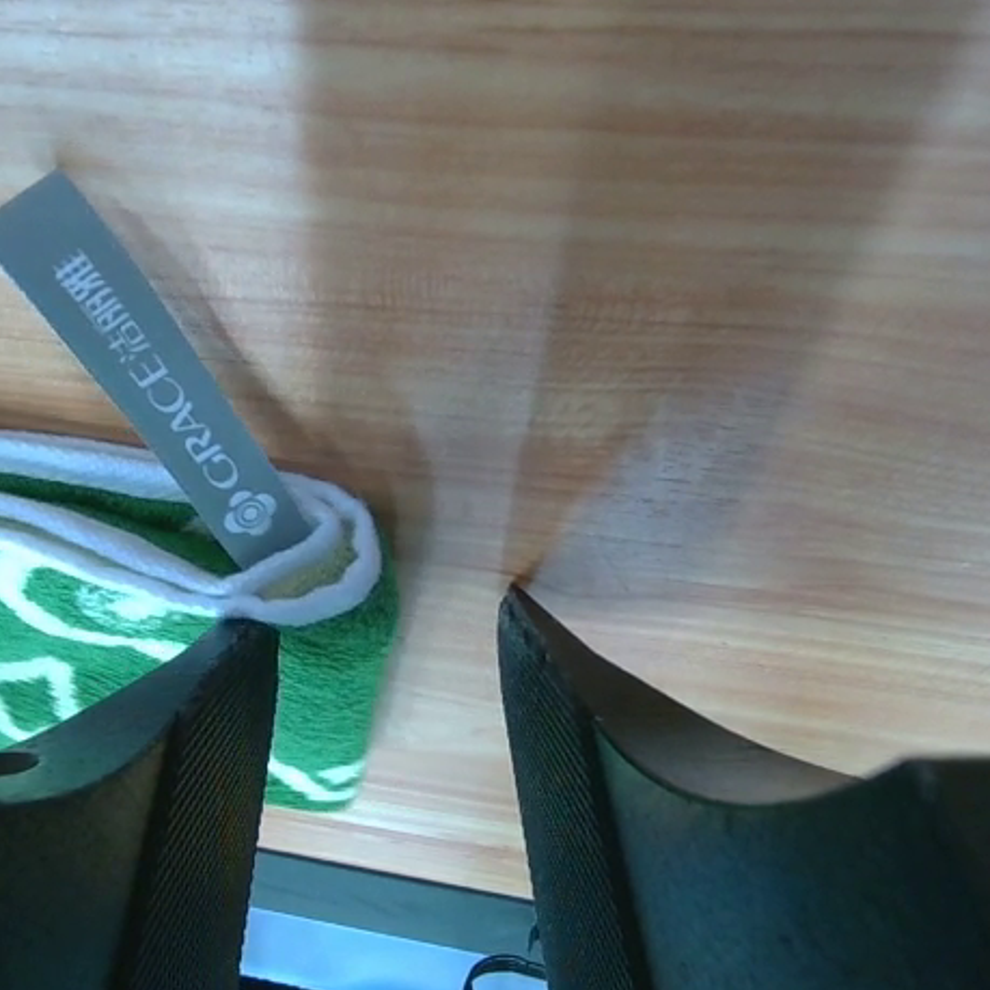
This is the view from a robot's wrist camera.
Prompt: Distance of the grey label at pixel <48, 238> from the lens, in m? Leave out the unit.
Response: 0.096

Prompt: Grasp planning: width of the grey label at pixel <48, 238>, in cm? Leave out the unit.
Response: 1.2

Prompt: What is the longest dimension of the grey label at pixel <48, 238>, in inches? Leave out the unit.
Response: 2.3

